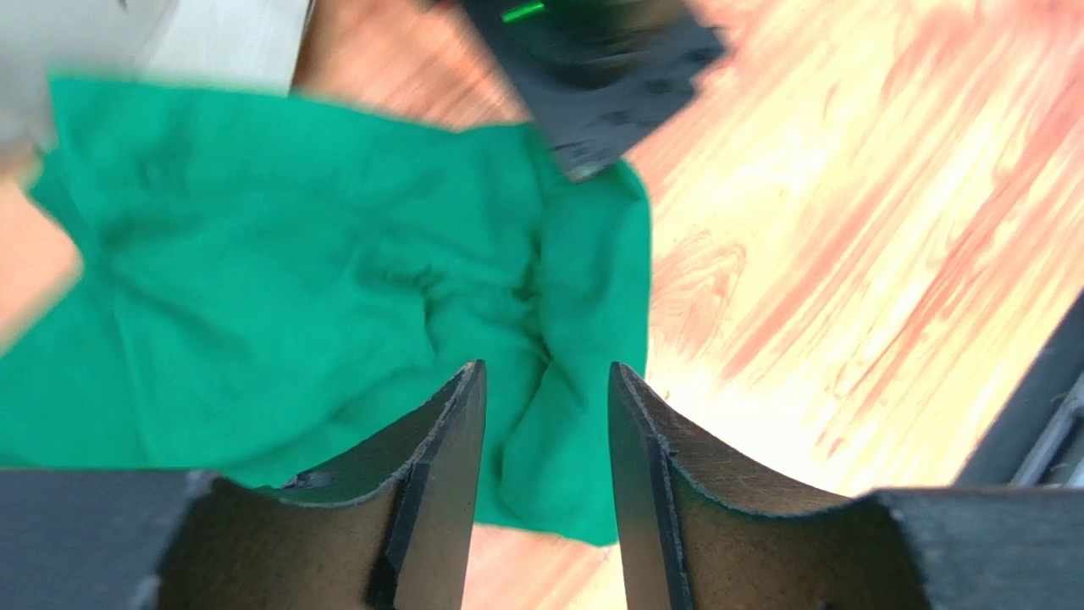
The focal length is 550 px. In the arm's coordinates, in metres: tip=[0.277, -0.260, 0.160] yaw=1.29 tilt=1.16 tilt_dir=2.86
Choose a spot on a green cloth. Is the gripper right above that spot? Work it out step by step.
Green cloth: pixel (333, 248)
Spot straight below the gripper: (546, 420)
Offset right in the picture ≈ -0.119 m
Offset up in the picture ≈ 0.094 m
Picture right, in the arm's axes = (cos(yaw), sin(yaw)) = (cos(1.29), sin(1.29)) = (0.277, 0.961)
Picture up, in the arm's axes = (-sin(yaw), cos(yaw)) = (-0.961, 0.277)
Move = offset right × picture right + offset up × picture up = -0.119 × (0.277, 0.961) + 0.094 × (-0.961, 0.277) = (-0.123, -0.088) m
Goal = tip + move = (0.277, -0.260) + (-0.123, -0.088) = (0.154, -0.348) m
Length of the move = √((-0.123)² + (-0.088)²) = 0.151 m
Lined up (within 0.02 m)? 0.151 ≥ 0.02, so no
